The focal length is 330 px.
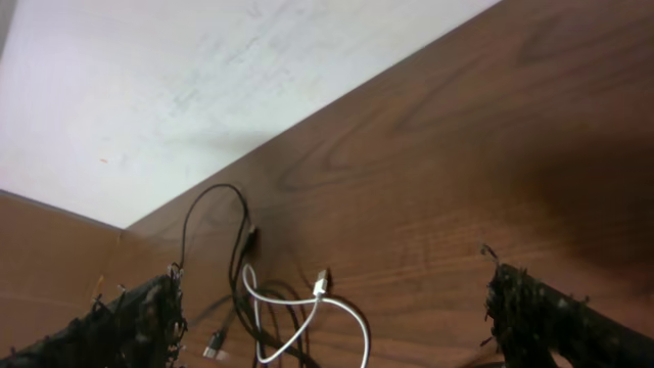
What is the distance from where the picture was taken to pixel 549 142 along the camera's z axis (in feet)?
0.814

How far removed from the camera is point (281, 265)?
40.0 centimetres

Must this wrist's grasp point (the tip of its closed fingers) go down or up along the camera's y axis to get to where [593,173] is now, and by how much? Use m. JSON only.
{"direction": "up", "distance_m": 0.041}

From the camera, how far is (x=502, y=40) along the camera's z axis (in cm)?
32.0

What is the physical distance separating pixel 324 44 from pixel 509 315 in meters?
0.381

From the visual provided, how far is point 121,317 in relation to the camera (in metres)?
0.073

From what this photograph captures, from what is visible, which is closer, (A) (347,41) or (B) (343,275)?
(B) (343,275)

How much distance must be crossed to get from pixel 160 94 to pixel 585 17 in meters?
0.512

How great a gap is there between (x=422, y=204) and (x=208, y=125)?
1.270ft

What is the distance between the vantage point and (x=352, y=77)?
0.440 metres

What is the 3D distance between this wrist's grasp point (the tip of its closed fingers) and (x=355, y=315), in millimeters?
221

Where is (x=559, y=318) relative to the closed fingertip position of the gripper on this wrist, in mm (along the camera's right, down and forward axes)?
(45, -9, -32)

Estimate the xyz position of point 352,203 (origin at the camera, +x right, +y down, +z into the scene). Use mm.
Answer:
(31, 23, 364)

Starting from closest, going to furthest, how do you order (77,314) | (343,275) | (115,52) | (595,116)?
(595,116), (343,275), (115,52), (77,314)

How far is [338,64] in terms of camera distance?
42.4 centimetres

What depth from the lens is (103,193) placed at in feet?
2.597

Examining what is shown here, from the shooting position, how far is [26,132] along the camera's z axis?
1.999ft

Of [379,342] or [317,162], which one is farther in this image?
[317,162]

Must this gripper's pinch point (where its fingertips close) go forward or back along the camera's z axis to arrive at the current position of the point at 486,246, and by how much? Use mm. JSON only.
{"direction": "forward", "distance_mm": 152}

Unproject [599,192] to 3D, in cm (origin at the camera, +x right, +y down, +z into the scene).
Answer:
(17.9, 0.7, 21.3)

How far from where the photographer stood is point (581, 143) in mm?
233

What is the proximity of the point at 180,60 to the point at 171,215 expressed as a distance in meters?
0.408

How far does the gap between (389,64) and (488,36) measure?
0.119 m

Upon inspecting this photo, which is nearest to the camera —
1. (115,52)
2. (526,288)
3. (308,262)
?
(526,288)

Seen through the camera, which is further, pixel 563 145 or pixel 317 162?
pixel 317 162

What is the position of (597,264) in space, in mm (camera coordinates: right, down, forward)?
(165, 49, 198)

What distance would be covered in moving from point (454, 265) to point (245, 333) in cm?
26.1
